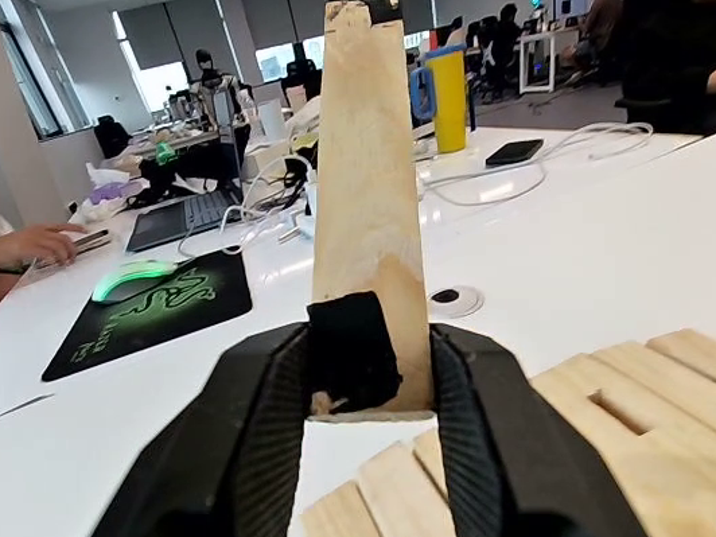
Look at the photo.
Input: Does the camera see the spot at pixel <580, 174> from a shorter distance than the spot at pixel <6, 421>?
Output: No
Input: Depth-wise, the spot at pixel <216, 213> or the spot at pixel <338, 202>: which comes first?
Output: The spot at pixel <338, 202>
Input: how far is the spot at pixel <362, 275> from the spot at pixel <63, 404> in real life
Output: 43.8cm
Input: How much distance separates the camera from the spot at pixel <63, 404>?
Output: 39.9cm
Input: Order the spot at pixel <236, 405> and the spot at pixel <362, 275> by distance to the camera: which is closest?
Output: The spot at pixel <236, 405>
